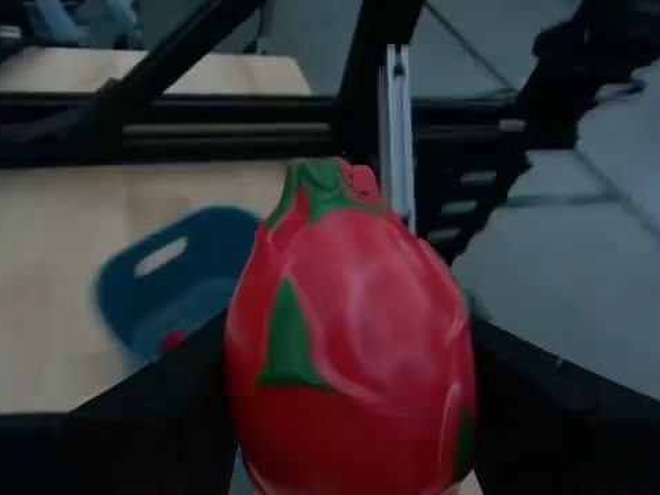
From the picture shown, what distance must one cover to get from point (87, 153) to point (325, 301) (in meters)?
0.33

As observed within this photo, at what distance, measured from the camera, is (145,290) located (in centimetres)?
23.7

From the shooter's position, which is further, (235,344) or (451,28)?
(451,28)

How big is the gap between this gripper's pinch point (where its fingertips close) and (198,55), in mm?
256

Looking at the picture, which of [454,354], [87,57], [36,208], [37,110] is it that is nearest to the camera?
[454,354]

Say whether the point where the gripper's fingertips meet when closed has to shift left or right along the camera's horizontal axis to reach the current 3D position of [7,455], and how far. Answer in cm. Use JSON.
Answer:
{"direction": "left", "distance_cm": 2.9}

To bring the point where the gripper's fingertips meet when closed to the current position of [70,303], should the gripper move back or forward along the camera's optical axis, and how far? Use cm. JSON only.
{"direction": "forward", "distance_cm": 14.8}

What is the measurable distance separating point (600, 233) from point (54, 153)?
182.3 cm

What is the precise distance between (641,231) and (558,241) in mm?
413

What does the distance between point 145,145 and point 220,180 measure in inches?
2.57

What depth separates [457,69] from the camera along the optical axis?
2330mm

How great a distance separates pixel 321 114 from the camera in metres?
0.42

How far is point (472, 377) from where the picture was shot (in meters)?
0.08

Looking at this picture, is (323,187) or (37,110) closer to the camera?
(323,187)

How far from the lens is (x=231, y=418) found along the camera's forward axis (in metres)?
0.08

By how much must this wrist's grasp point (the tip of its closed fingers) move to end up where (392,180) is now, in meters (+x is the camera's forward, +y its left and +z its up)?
(0.215, -0.042, 0.068)

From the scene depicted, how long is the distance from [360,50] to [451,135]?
0.15 m

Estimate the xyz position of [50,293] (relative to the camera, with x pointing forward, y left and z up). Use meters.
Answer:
(0.258, 0.170, -0.028)

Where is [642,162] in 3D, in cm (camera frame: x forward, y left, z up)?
(214.2, -144.5, 39.1)

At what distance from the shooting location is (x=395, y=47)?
0.32m

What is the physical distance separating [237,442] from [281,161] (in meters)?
0.33

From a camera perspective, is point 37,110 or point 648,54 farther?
point 648,54

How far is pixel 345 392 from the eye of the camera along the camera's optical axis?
67 millimetres

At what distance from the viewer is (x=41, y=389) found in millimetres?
222

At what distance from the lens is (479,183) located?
471 millimetres

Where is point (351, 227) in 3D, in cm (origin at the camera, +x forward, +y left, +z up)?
(7.7, -0.4, 0.3)

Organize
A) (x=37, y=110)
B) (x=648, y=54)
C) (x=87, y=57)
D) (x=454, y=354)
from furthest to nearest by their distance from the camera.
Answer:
(x=87, y=57) > (x=648, y=54) > (x=37, y=110) > (x=454, y=354)
